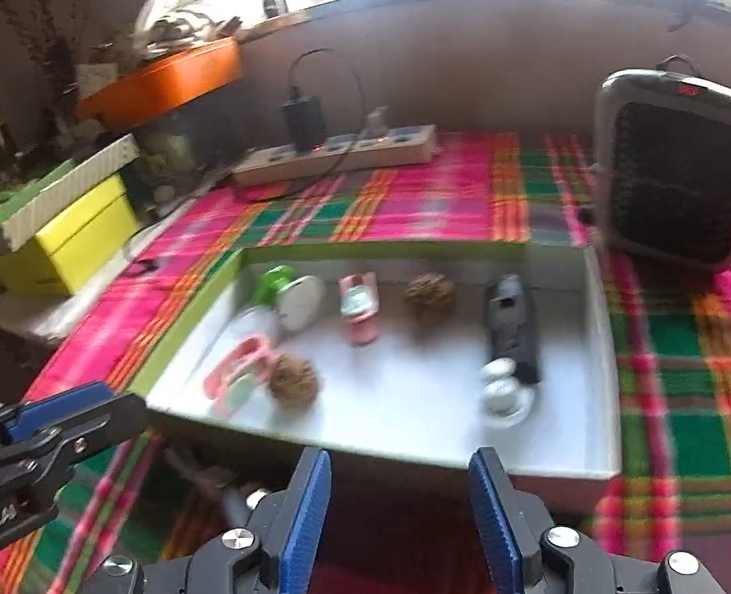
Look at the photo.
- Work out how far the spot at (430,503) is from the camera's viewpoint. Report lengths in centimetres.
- 15.9 centimetres
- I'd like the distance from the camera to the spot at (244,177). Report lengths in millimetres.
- 520 millimetres
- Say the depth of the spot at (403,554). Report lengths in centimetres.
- 14.4 centimetres
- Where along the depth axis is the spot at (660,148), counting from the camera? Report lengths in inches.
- 7.8 inches
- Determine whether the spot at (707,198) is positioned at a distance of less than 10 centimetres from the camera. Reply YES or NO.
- NO
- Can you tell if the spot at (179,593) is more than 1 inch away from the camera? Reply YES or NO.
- YES
